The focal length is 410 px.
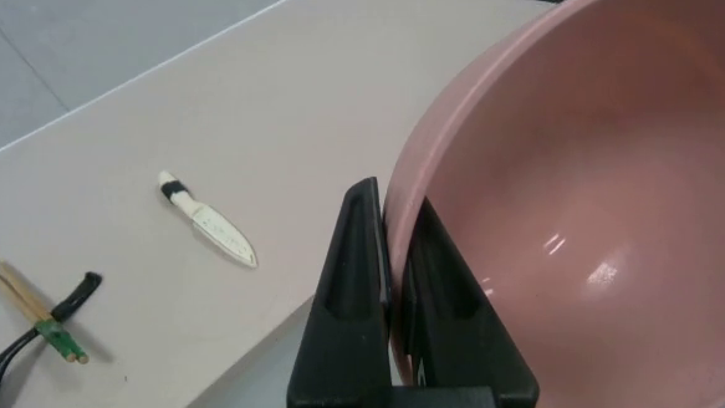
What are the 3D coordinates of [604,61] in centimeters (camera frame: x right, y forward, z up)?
(7.4, 12.5, 4.3)

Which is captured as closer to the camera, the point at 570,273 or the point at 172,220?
the point at 570,273

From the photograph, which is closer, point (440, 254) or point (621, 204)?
point (440, 254)

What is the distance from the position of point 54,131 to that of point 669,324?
2.619 ft

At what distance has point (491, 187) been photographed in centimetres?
14.8

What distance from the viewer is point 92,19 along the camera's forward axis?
625mm

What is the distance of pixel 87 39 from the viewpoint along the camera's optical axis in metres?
0.632

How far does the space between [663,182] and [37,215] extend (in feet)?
1.987

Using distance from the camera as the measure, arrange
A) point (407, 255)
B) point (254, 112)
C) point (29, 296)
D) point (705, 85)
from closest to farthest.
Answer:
point (407, 255) → point (705, 85) → point (29, 296) → point (254, 112)

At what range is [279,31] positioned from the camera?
769mm

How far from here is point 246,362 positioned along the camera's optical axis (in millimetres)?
309

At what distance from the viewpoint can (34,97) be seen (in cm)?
61.5

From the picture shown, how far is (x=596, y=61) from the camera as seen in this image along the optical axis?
0.125 m

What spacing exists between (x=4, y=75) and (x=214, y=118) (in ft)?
1.021

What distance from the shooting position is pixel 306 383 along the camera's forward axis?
0.063 m

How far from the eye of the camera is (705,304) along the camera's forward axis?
0.144 metres

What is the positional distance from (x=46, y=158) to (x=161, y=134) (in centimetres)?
17.7

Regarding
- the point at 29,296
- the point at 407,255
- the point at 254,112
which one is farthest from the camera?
the point at 254,112

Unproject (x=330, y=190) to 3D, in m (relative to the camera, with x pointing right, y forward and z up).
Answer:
(-0.036, 0.430, 0.014)

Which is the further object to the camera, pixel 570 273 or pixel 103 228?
pixel 103 228

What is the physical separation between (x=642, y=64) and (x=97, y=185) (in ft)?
1.874

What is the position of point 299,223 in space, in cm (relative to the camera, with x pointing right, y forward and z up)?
(-6.5, 40.1, -1.9)

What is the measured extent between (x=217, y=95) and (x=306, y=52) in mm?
178
